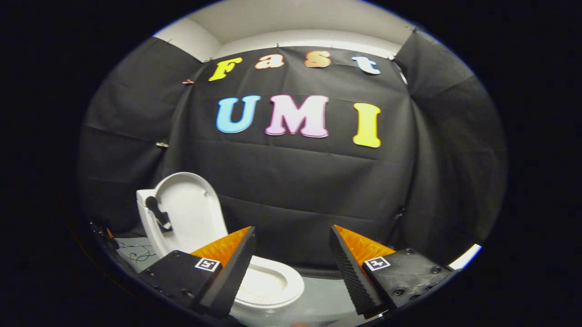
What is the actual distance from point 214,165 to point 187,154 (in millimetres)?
362

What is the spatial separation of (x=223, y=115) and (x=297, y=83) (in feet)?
1.936

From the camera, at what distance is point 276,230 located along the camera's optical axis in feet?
2.530

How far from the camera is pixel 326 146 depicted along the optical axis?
2.566 ft

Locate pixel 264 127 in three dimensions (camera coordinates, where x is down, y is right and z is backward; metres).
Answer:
(-0.290, -0.181, -0.859)

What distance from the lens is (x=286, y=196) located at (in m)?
0.786

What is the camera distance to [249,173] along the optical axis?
840mm

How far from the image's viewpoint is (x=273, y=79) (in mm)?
907

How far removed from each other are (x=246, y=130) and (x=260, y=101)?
261 millimetres

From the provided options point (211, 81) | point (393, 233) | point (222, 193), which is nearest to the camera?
point (393, 233)

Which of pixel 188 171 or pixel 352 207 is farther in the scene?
pixel 188 171

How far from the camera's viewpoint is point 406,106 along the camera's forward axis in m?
0.719

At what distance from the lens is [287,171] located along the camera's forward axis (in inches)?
31.55

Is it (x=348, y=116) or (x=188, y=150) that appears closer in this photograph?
(x=348, y=116)

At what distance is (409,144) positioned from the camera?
696mm

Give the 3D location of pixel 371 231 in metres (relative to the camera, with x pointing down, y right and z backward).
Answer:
(0.395, 0.423, -0.678)

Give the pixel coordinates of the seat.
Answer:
(268, 283)

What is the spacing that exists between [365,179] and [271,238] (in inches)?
25.33
